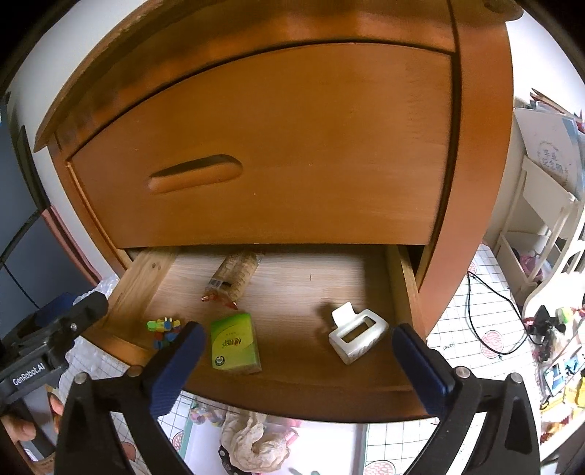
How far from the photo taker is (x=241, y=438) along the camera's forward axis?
256mm

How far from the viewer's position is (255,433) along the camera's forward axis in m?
0.26

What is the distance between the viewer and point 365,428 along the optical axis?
26.4 centimetres

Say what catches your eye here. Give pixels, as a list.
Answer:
- white clip [357, 334]
- open drawer [293, 395]
